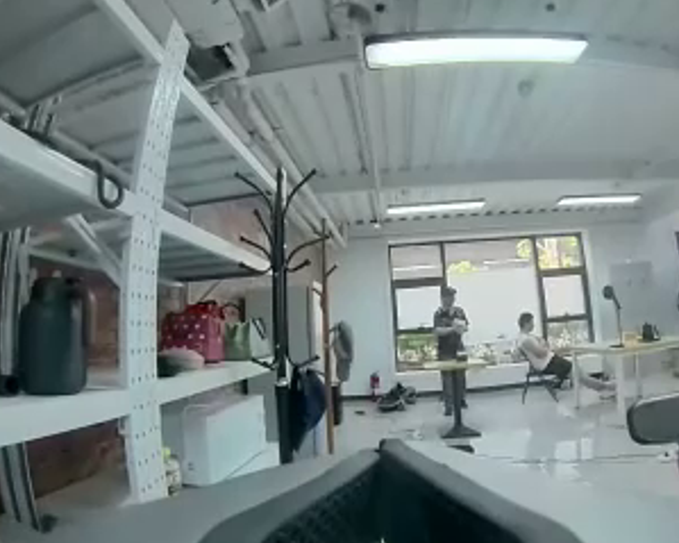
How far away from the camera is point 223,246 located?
3.653 feet

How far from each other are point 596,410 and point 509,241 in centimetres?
274.8

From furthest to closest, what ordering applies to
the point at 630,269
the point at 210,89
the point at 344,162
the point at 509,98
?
1. the point at 630,269
2. the point at 344,162
3. the point at 509,98
4. the point at 210,89

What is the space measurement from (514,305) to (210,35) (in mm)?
4927

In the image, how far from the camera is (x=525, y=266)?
478.0cm

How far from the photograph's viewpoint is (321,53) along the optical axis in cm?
186.6

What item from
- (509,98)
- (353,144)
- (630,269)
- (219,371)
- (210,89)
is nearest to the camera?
(219,371)

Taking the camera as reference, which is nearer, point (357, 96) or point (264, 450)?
point (264, 450)

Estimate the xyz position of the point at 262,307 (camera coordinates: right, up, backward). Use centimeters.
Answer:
(-58.7, -27.3, -256.7)

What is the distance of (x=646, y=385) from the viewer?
3.56 m

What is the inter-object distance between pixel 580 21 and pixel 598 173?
2384 mm

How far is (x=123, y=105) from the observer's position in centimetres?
98.2

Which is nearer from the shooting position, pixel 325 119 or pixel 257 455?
pixel 257 455

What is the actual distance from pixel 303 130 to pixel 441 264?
299.6 centimetres

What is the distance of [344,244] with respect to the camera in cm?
501.0

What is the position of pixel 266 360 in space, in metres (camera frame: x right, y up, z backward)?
(-0.319, -0.382, -1.447)

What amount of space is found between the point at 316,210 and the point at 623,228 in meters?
4.99

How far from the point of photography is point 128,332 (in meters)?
0.66

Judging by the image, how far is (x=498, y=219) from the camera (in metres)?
4.96

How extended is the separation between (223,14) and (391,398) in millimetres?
4537

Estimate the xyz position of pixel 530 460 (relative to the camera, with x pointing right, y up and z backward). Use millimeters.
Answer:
(1462, -1469, -2190)

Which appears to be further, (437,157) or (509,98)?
(437,157)

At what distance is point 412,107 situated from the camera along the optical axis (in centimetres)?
261.7
